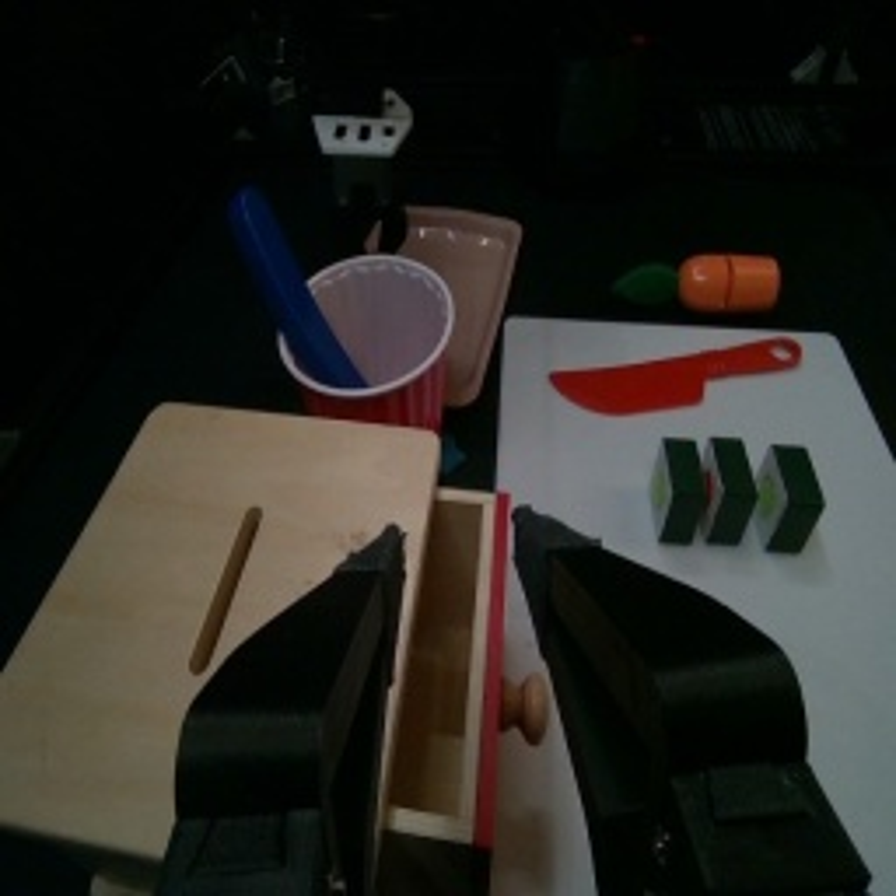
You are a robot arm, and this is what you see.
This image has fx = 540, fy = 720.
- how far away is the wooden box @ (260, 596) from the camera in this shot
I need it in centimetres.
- About 20.6 centimetres
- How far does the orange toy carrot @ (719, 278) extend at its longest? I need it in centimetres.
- About 12.8 centimetres
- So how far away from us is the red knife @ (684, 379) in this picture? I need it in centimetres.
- About 40.8 centimetres
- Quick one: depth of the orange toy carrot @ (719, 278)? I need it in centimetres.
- About 43.2 centimetres
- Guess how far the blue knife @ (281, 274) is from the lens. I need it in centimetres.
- About 28.3 centimetres
